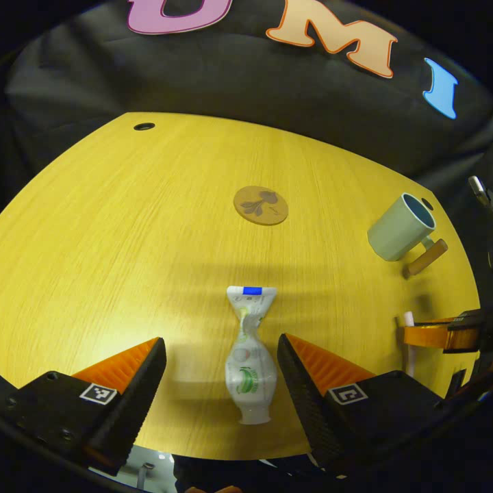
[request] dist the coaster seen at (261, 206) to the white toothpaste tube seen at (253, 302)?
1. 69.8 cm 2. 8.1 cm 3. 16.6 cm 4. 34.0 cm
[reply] 3.
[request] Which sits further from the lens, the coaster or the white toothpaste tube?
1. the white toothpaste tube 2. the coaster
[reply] 2.
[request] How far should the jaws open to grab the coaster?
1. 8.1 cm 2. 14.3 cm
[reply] 1.
